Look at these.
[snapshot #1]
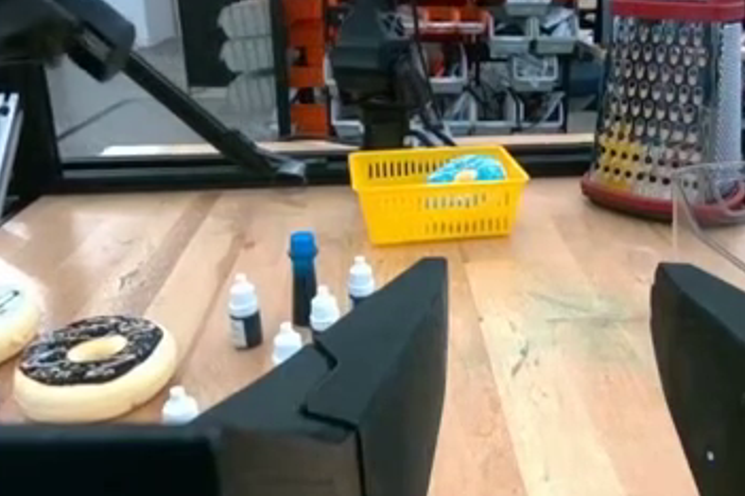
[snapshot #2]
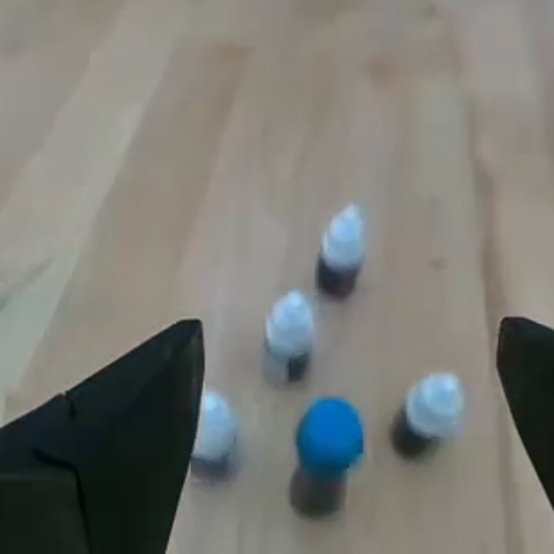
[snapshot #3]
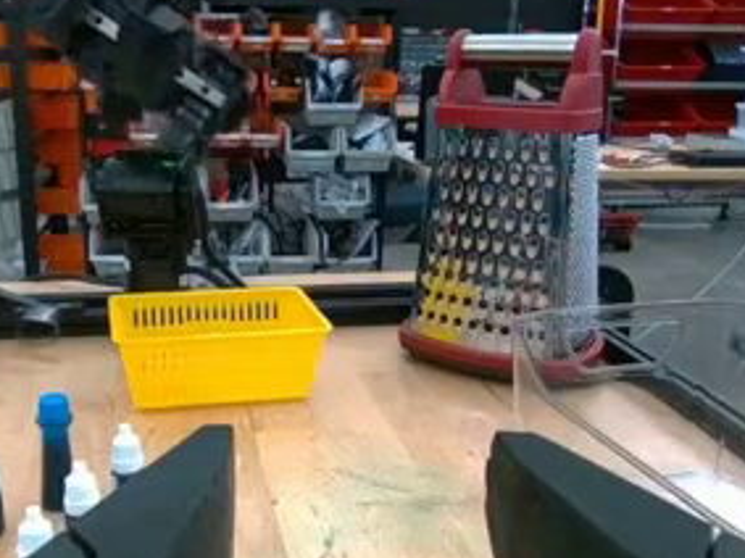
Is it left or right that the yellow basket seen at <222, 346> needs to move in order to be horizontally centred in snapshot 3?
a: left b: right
b
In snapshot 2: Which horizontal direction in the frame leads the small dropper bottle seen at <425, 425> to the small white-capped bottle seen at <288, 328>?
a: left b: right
a
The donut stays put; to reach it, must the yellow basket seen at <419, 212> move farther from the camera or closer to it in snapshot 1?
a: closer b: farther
a
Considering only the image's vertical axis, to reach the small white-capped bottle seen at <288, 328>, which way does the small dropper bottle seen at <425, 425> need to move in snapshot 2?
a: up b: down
a
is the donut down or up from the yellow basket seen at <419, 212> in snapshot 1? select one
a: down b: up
a
